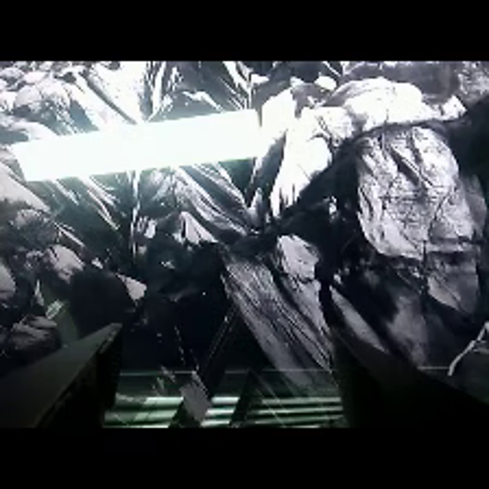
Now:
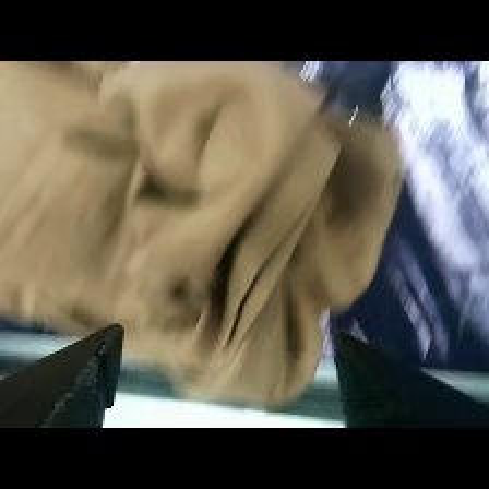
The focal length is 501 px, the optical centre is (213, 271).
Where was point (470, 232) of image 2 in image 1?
[298, 362]
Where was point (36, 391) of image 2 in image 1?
on the gripper
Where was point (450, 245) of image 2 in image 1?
[288, 370]
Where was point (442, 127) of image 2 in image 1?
[266, 297]
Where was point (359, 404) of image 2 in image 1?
on the gripper
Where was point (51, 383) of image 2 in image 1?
on the gripper
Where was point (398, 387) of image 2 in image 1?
on the gripper
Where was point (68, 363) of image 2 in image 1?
on the gripper
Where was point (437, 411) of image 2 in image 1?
on the gripper
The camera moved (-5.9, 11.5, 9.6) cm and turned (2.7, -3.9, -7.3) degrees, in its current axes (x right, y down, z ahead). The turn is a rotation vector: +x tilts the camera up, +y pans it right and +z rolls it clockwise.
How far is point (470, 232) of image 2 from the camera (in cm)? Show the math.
In image 1: (298, 362)
Lens distortion: small
Without the rotation = (298, 362) rotated by (-2.7, 3.9, 7.3) degrees = (320, 401)
Parallax in y = 401 - 232 = 169 px
Pixels from centre = 401 - 271 = 130 px
Depth = (focal length * move down - pixels from centre * move ahead) / parallax = (501 * 11.5 - 130 * 9.6) / 169 = (5761.5 - 1248) / 169 = 4513.5 / 169 = 26.7 cm
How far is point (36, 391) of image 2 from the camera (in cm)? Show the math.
In image 1: it moves with the camera, so can't triangulate
Estimated depth ~ 10.9 cm
